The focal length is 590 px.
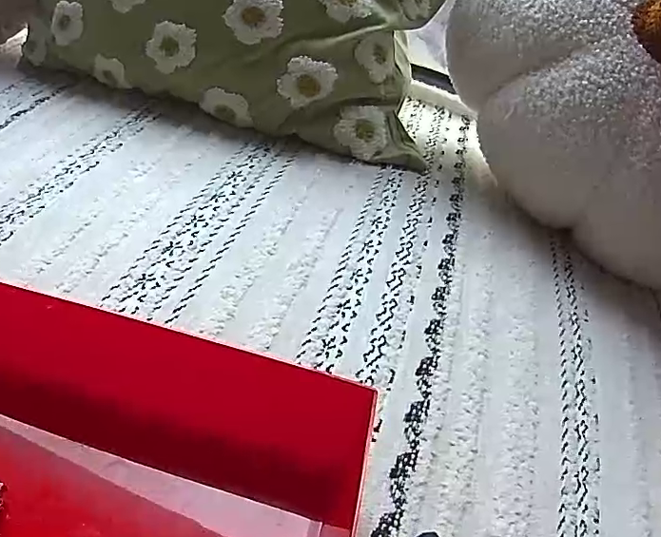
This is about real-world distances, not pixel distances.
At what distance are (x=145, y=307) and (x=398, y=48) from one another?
337 mm

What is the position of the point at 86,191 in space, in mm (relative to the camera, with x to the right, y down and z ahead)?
(-159, -55, 364)

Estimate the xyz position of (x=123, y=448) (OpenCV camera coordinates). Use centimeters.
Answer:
(-8.3, 7.3, 21.9)

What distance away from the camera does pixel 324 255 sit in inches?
14.27

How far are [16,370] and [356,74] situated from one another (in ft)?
1.126

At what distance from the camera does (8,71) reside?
1.699 ft

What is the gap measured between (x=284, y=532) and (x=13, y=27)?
58.5cm

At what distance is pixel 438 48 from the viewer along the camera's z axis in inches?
25.05

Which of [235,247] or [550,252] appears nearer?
[235,247]

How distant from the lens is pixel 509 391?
0.309 m

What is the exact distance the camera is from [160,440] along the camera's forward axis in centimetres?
22.4

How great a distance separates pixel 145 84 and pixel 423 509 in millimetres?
403

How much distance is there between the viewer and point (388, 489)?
0.242 m

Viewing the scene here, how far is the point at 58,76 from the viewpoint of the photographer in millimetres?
519

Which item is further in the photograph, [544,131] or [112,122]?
[112,122]

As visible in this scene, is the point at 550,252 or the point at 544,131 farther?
the point at 550,252

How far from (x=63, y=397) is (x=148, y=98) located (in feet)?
1.146

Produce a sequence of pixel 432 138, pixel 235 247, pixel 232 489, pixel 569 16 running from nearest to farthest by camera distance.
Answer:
1. pixel 232 489
2. pixel 235 247
3. pixel 569 16
4. pixel 432 138

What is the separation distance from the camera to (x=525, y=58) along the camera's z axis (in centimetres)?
41.7

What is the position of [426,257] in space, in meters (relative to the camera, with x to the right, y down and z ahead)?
(0.065, -0.009, 0.389)

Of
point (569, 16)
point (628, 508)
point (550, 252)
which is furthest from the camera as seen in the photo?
point (550, 252)

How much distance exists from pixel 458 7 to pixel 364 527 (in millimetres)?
429

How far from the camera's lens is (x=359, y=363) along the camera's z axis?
0.297 m
